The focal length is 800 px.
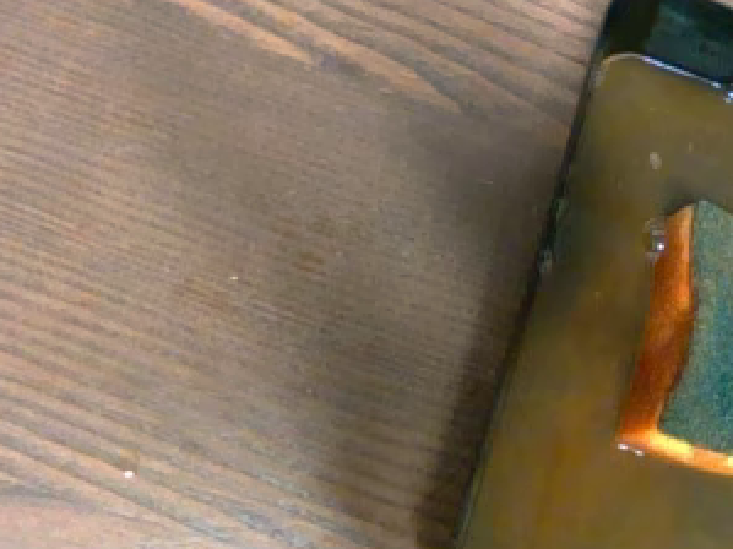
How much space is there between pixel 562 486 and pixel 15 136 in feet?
0.769

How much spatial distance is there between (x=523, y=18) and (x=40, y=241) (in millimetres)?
208

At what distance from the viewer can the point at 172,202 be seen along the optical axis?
30.8 centimetres

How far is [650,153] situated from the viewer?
315 mm

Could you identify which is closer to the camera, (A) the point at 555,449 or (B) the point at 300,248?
(A) the point at 555,449

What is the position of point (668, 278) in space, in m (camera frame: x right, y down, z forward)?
(0.112, 0.001, 0.283)

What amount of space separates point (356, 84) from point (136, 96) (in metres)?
0.083

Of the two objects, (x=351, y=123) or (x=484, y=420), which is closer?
(x=484, y=420)

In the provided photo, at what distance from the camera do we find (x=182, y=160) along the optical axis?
12.35 inches

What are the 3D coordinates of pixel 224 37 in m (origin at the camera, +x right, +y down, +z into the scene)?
(-0.054, -0.092, 0.331)

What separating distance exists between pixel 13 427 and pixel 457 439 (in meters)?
0.147

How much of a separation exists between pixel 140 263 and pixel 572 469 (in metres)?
0.170

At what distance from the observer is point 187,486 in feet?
0.900

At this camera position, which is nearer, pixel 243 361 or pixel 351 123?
pixel 243 361

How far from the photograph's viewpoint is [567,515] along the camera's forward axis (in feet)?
0.880

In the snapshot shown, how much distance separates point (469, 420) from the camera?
28.2 centimetres

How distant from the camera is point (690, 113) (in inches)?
12.67

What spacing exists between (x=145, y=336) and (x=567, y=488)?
157 mm

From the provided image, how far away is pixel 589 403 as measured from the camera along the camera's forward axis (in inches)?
11.08

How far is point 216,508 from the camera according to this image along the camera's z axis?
0.272 meters

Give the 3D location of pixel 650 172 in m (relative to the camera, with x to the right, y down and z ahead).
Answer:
(0.115, -0.042, 0.312)
